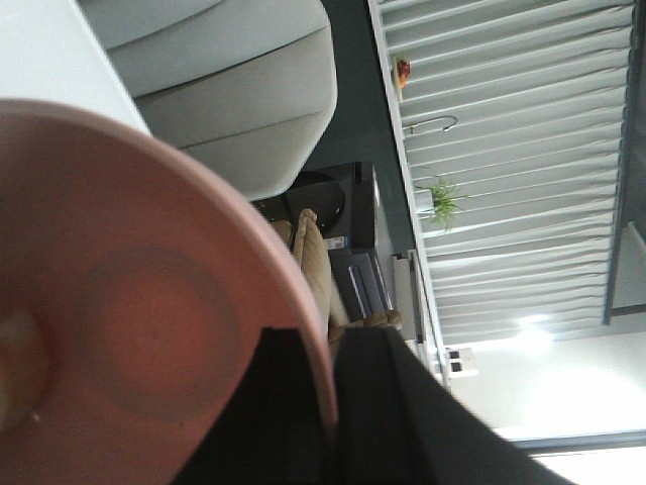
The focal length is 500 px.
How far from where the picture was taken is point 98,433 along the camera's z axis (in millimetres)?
155

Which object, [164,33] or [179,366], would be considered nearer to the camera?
[179,366]

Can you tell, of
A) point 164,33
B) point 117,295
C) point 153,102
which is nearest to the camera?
point 117,295

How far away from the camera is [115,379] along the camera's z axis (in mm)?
160

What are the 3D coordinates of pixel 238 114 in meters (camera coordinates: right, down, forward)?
(-0.165, -0.236, 1.010)

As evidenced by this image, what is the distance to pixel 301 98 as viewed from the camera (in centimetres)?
102.2

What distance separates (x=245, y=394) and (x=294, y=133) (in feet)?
3.169

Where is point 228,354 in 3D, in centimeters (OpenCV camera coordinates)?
(-2.8, 3.8, 15.5)

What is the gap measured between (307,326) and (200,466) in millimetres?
30

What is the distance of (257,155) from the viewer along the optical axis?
101.4cm

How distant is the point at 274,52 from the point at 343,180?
43.56 inches

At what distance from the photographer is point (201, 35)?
3.016 feet

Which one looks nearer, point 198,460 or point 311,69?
point 198,460

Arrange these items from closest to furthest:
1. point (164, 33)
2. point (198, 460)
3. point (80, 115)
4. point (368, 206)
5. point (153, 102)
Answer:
1. point (198, 460)
2. point (80, 115)
3. point (164, 33)
4. point (153, 102)
5. point (368, 206)

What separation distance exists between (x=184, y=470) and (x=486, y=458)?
41mm

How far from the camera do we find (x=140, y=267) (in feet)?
0.501

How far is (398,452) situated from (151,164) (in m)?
0.088

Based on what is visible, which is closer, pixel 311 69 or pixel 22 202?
pixel 22 202

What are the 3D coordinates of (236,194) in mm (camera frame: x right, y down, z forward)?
(-18, -8, 105)

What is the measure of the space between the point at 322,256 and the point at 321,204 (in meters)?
0.395

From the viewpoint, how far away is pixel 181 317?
15.6cm

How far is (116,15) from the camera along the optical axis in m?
0.843

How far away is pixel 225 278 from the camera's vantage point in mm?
148
